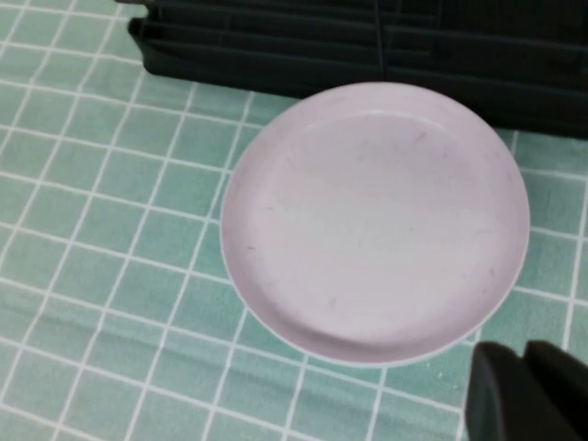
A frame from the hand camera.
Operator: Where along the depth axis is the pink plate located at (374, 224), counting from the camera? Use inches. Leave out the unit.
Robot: 14.8
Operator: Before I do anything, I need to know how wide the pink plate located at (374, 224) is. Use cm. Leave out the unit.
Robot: 19.7
